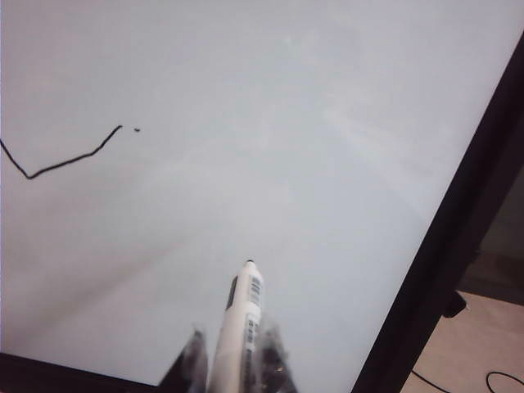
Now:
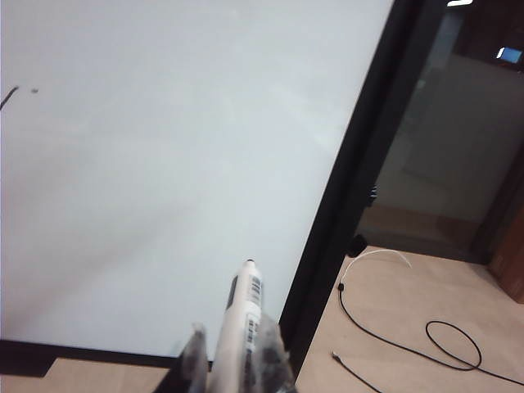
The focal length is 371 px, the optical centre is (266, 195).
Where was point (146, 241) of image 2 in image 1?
[229, 282]
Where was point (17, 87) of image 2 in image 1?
[121, 125]
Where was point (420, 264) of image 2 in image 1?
[479, 307]
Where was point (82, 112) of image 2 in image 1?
[181, 151]
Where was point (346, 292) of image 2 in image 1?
hidden
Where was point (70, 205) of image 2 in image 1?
[158, 242]
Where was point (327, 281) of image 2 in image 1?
[418, 339]
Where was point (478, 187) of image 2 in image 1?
out of view
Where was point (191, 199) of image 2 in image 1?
[279, 242]
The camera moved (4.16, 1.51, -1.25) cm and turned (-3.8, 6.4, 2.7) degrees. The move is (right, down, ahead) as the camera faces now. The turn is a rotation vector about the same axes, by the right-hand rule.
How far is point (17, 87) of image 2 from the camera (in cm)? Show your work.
In image 1: (121, 125)
Lens distortion: small
Without the rotation = (121, 125) rotated by (3.8, -6.4, -2.7) degrees = (64, 103)
Shift in x = 64 - 17 = 47 px
Pixels from centre = 64 - 266 = -202 px
Depth = (focal length × move right - pixels from centre × move ahead) / shift = (371 × 4.16 - (-202) × (-1.25)) / 47 = (1543.36 - 252.5) / 47 = 1290.86 / 47 = 27.5 cm
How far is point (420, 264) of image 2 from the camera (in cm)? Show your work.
In image 1: (479, 307)
Lens distortion: small
Without the rotation = (479, 307) rotated by (3.8, -6.4, -2.7) degrees = (428, 267)
Shift in x = 428 - 420 = 8 px, too small to triangulate
Depth ≈ 224.9 cm
